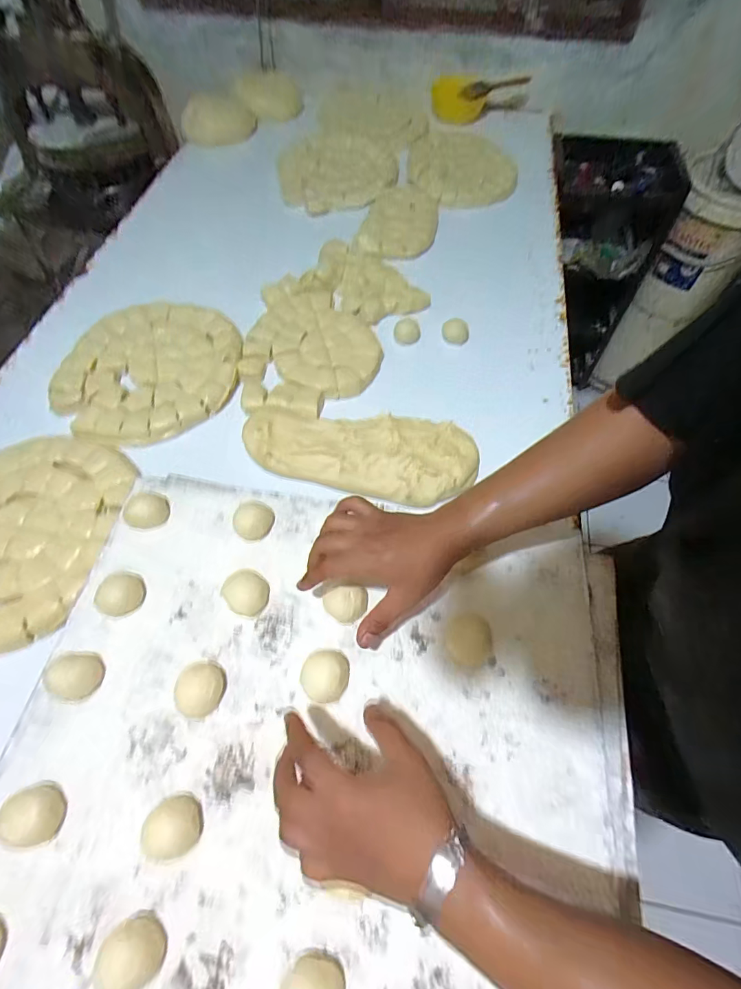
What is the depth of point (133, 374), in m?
0.740
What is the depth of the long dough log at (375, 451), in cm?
67.1
